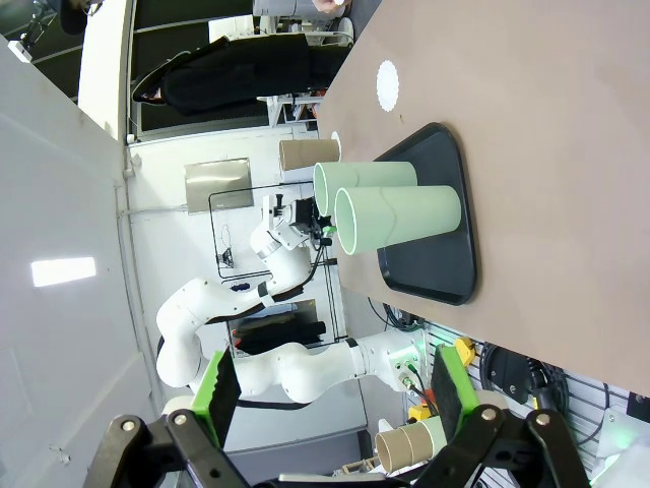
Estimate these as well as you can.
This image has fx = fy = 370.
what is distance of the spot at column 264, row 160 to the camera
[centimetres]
It's 423.2 cm away.
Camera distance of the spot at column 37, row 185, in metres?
Somewhere near 1.996 m.
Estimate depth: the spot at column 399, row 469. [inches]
Depth: 24.1 in.
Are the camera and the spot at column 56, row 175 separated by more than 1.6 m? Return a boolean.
true
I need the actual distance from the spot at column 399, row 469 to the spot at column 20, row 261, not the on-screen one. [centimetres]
Looks like 240.1 cm.
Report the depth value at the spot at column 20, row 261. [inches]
Estimated at 69.4 in.
